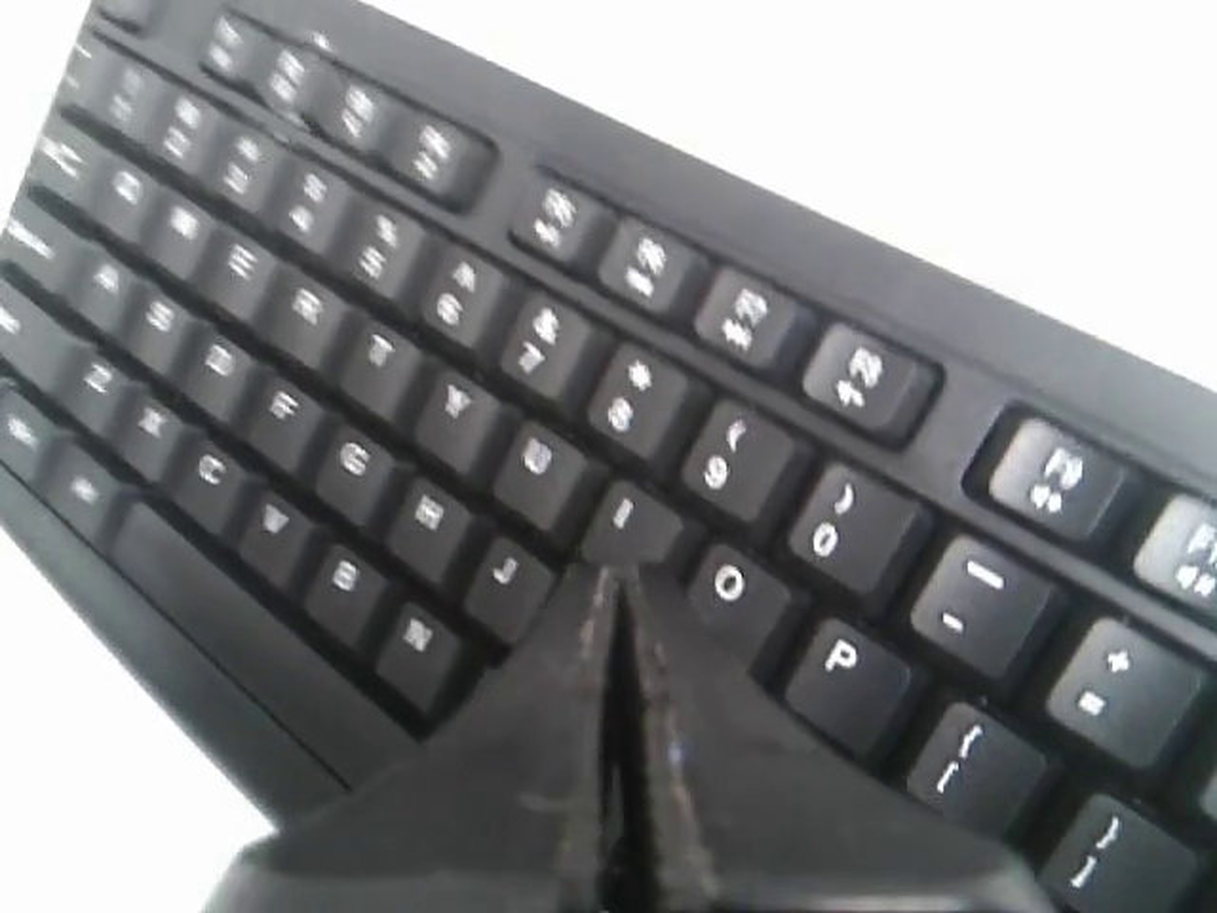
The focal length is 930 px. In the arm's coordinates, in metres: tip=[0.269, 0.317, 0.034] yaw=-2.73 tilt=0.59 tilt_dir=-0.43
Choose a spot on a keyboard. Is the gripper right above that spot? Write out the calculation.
Keyboard: at (383, 337)
Going straight down, the gripper lands at: (682, 650)
Gap right in the image ≈ -0.059 m
Gap up in the image ≈ 0.051 m
Image right, in the arm's axes = (cos(yaw), sin(yaw)) = (cos(-2.73), sin(-2.73)) = (-0.916, -0.400)
Image up, in the arm's axes = (-sin(yaw), cos(yaw)) = (0.400, -0.916)
Move = gap right × image right + gap up × image up = -0.059 × (-0.916, -0.400) + 0.051 × (0.400, -0.916) = (0.074, -0.023) m
Goal = tip + move = (0.269, 0.317) + (0.074, -0.023) = (0.343, 0.294) m
Length of the move = √(0.074² + (-0.023)²) = 0.077 m
Lined up (within 0.02 m)? 0.077 ≥ 0.02, so no
